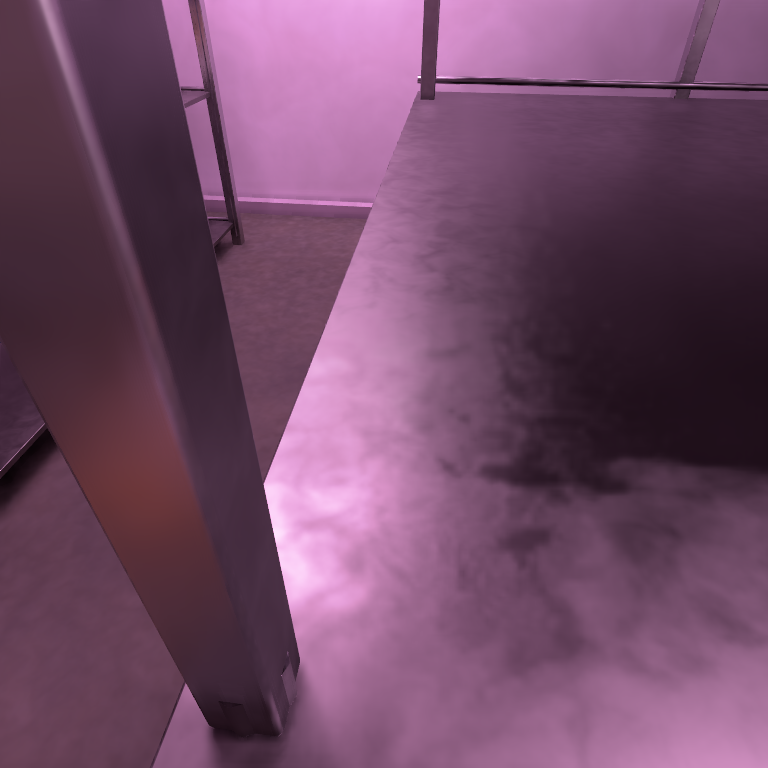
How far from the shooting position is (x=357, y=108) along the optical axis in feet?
8.820

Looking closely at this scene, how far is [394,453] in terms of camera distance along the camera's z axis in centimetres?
51.2

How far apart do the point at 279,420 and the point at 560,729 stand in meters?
1.369

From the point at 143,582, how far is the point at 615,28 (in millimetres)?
2973

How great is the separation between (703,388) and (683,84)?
201.0 cm

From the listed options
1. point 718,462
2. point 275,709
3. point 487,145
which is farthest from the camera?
point 487,145

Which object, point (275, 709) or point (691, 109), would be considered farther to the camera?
point (691, 109)

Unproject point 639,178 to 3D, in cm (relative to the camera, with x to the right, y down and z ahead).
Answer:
(60.6, -48.7, 122.4)

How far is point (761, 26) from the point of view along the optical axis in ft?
7.523

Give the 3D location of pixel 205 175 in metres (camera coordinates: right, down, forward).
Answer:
(-1.037, -1.212, 3.000)

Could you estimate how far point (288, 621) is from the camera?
1.027ft

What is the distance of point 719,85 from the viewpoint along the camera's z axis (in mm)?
2004

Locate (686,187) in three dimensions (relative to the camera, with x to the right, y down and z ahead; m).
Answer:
(0.687, -0.446, 1.173)

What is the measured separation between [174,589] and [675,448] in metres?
0.485

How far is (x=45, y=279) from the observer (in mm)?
131

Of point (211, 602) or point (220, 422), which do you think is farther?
point (211, 602)

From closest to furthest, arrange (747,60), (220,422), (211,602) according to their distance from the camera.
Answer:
(220,422), (211,602), (747,60)

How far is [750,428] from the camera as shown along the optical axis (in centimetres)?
54.3

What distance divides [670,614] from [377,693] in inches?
8.80

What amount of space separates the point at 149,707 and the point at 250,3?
2.855 metres

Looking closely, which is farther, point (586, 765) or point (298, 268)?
point (298, 268)

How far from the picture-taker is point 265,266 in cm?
247.9

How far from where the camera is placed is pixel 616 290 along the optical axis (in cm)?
78.2
